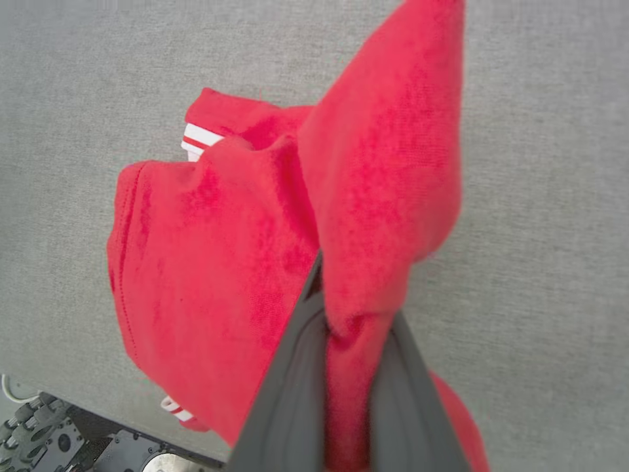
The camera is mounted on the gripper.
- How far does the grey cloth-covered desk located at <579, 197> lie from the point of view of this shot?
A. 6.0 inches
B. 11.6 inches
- A
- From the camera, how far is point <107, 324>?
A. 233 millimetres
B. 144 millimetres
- A
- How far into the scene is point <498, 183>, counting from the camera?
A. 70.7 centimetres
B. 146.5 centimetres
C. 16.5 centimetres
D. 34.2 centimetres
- C
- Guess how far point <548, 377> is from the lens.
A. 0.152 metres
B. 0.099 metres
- A
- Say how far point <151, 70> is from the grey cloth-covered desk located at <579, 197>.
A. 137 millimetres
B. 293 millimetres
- B
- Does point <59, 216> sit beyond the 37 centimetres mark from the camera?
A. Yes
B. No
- B
